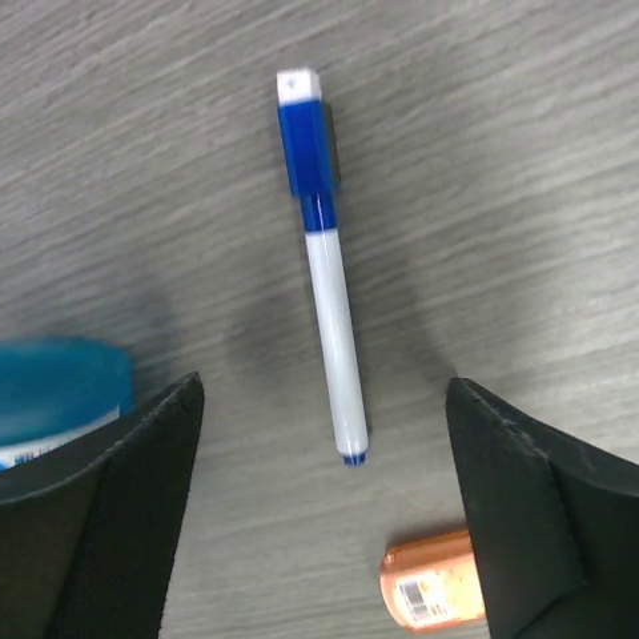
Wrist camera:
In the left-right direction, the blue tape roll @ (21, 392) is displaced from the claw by 81 mm to the left.
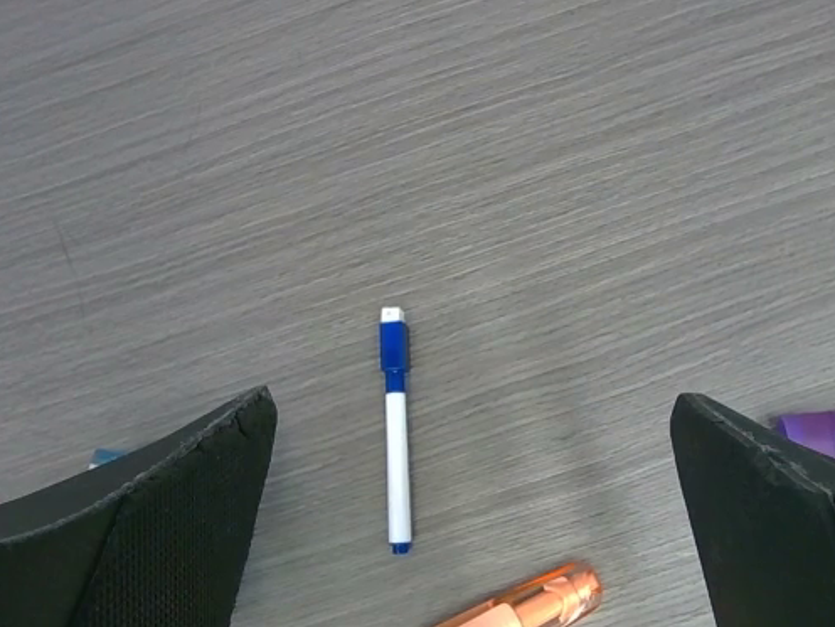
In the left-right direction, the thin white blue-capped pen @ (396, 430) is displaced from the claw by 40 mm to the left.
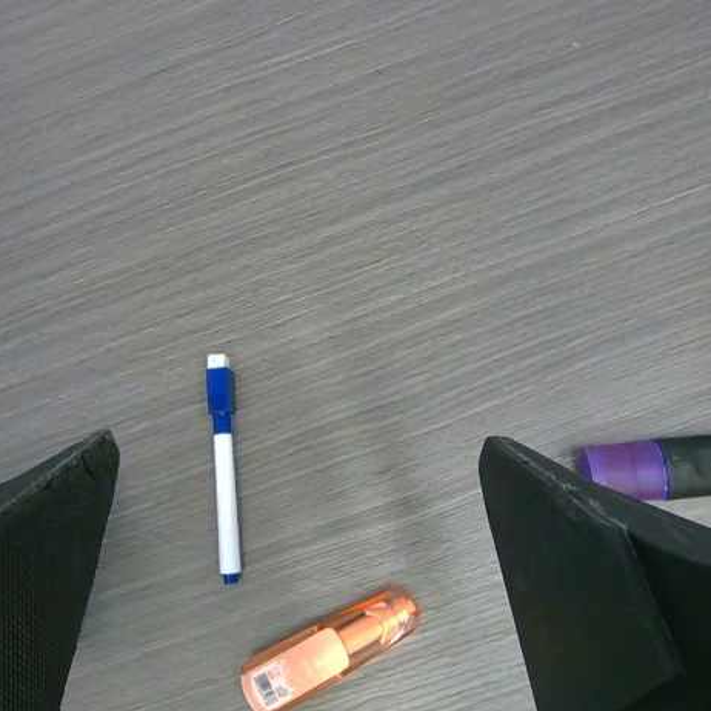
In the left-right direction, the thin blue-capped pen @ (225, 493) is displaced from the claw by 41 mm to the left.
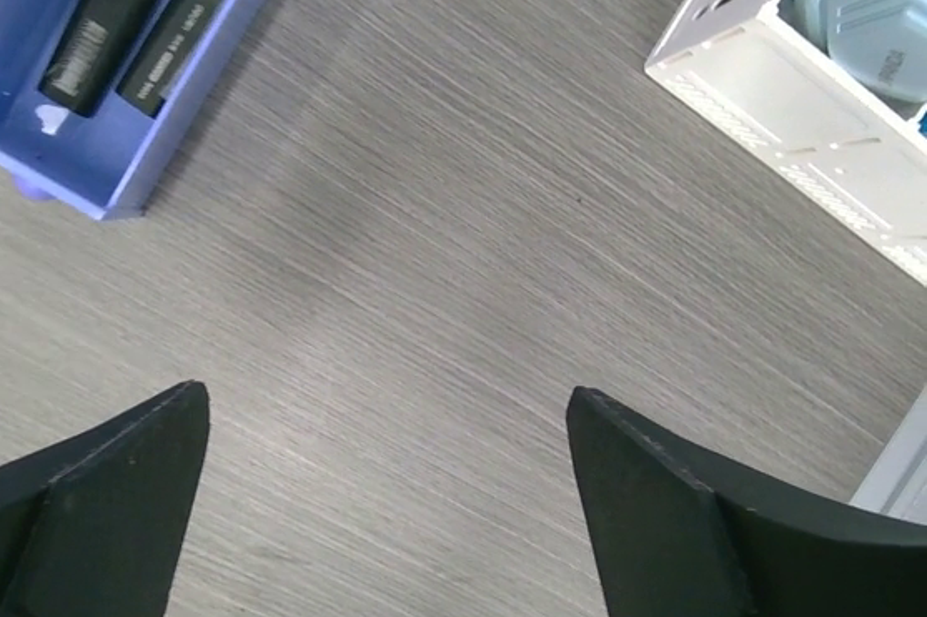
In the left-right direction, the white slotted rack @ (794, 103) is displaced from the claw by 179 mm to the right.
